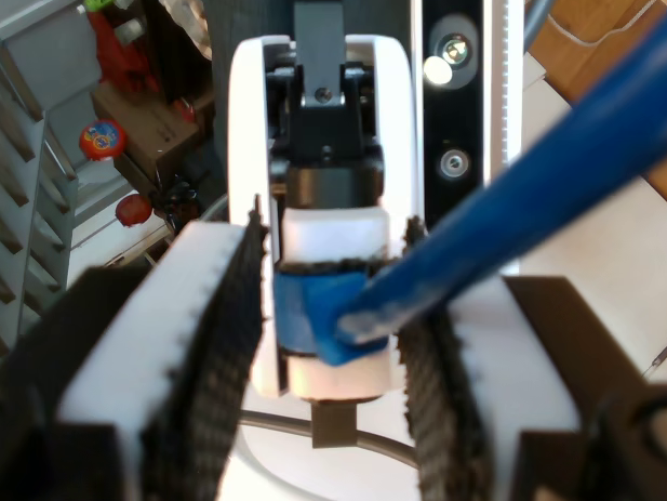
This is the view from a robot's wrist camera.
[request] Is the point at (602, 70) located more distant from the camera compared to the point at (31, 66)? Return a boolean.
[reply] false
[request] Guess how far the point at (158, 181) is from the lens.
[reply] 12.5 feet
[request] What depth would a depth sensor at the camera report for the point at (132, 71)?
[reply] 10.9 feet
